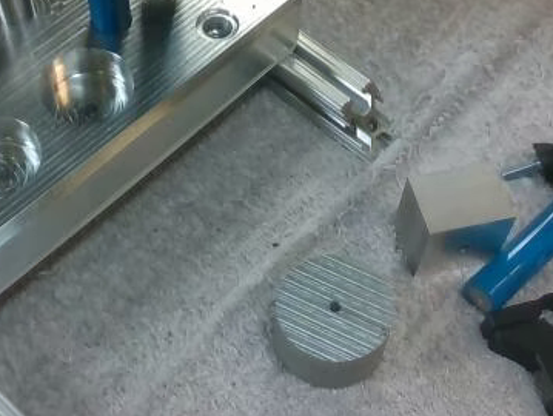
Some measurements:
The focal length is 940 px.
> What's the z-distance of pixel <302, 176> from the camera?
17.8 in
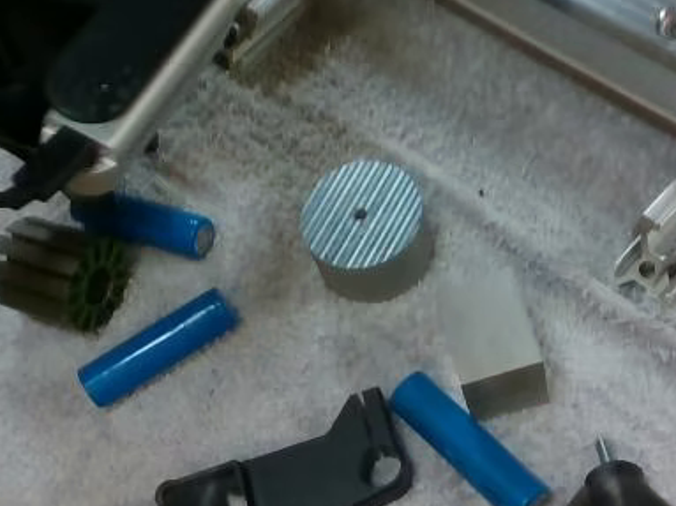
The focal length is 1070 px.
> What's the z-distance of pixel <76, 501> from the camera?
16.5 in
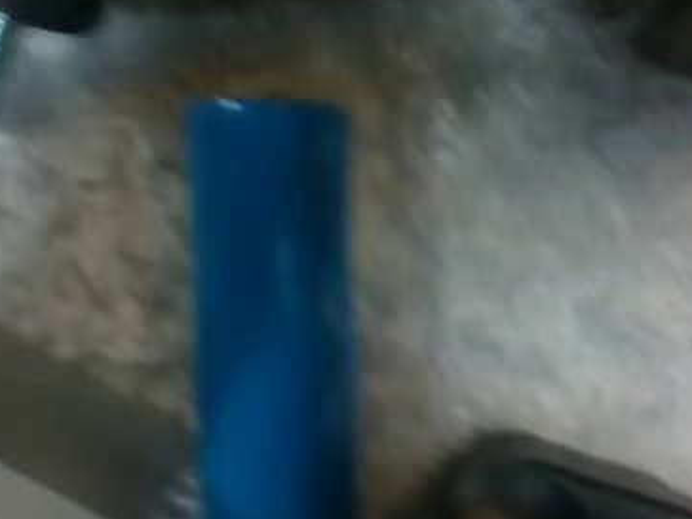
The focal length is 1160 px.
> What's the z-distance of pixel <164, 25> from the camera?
5.3 in
